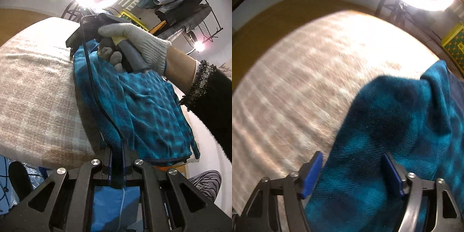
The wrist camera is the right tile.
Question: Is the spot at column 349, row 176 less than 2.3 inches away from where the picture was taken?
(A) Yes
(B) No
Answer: (B)

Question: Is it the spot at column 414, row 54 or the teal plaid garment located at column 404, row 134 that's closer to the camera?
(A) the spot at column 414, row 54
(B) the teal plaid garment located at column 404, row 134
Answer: (B)

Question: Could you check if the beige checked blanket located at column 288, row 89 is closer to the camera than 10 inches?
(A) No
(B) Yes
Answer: (B)

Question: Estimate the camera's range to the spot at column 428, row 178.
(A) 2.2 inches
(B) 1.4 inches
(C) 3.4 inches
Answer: (C)

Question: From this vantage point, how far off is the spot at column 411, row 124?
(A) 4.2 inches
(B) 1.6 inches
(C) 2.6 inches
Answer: (A)

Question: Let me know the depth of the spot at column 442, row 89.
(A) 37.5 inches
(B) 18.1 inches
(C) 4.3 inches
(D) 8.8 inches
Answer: (C)

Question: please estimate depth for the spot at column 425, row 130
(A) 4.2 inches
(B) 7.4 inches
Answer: (A)

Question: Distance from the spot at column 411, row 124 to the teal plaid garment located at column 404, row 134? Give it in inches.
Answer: 0.6 inches

